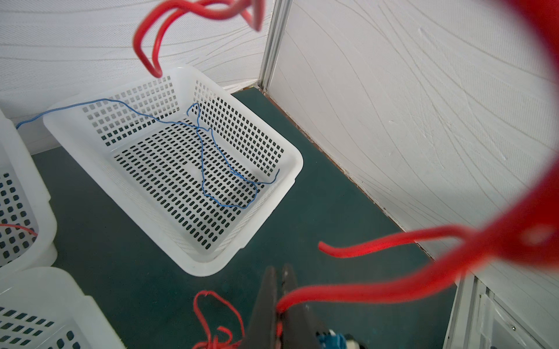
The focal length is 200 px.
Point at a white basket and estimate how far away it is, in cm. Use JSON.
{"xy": [119, 144], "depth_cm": 39.1}
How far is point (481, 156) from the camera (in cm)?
36.6
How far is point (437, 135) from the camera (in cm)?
40.0
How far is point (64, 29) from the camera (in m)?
0.284
